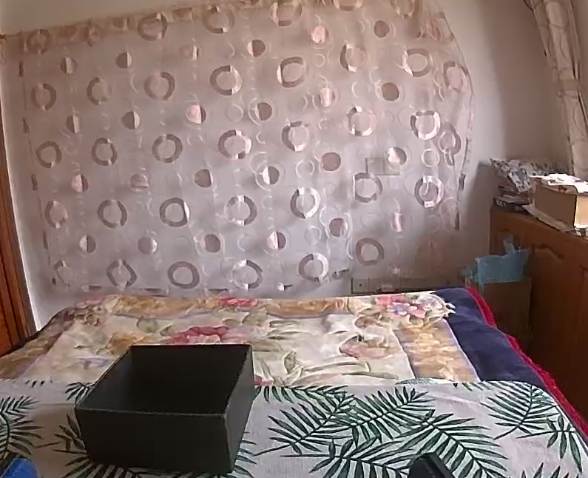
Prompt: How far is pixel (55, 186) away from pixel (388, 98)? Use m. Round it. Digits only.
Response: 1.74

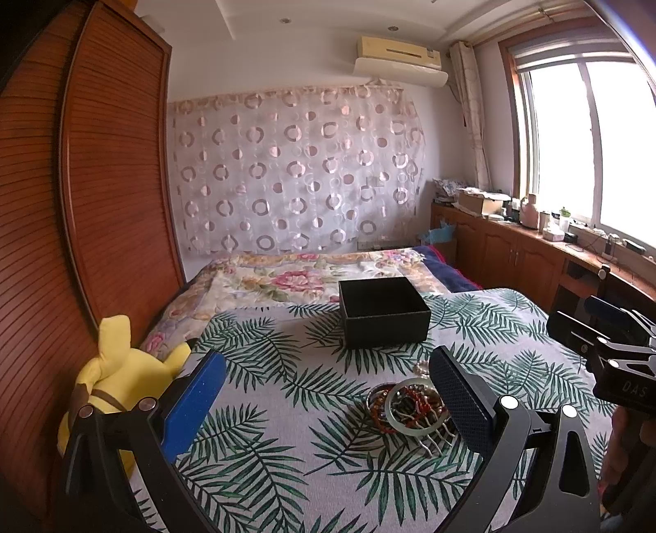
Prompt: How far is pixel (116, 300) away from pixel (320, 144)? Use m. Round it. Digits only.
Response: 1.90

